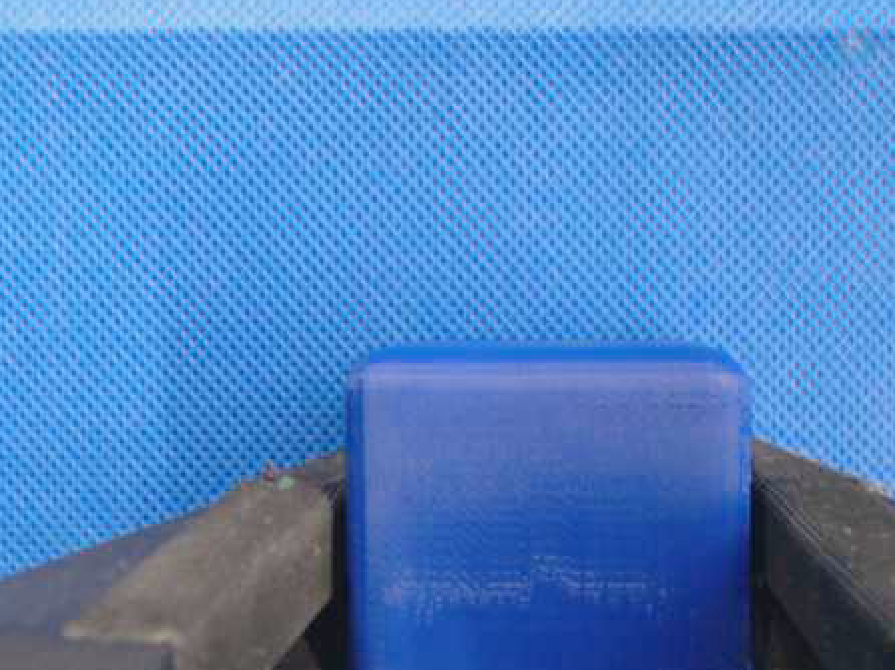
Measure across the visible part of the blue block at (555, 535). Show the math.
Actual size ≈ 4.0 cm
Edge pixels: (350, 535), (747, 535)
Size in the image = 747 - 350 = 397 px
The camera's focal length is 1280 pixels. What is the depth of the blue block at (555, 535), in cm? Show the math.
Distance from the camera = focal length * actual size / size in the image = 1280 * 4.0 / 397 = 12.9 cm
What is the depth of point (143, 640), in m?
0.095
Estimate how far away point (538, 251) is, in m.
0.164
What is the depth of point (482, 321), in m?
0.165
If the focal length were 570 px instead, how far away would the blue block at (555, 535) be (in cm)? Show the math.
Distance from the camera = focal length * actual size / size in the image = 570 * 4.0 / 397 = 5.7 cm
